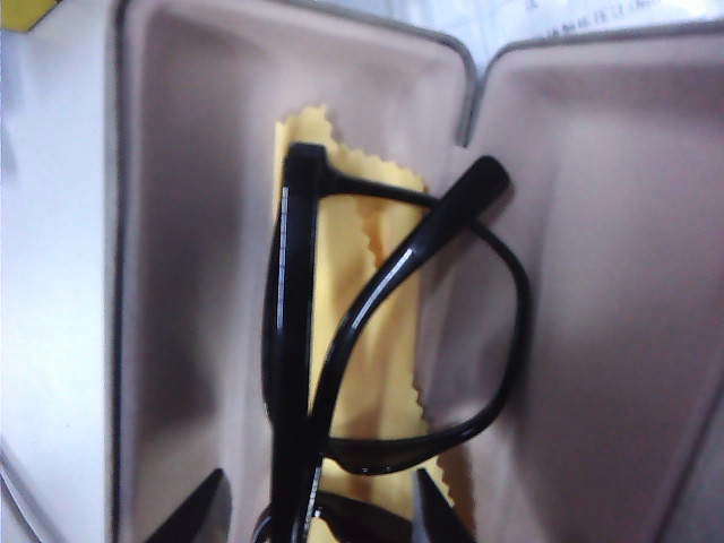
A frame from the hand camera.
[request] Give the depth of the surface at (496, 114) relative to the camera.
A: 0.162 m
B: 0.103 m
C: 0.253 m
D: 0.066 m
[reply] B
[request] checking depth order, the surface at (416, 134) or the surface at (35, 324) nearer the camera?
A: the surface at (35, 324)
B: the surface at (416, 134)
[reply] B
[request] What distance is the yellow cloth at (391, 353) from the camera at?
A: 0.193 m
B: 0.114 m
[reply] B
[request] Hey, which is nearer the camera, the surface at (95, 399) or the surface at (421, 161)?
A: the surface at (421, 161)
B: the surface at (95, 399)
[reply] A
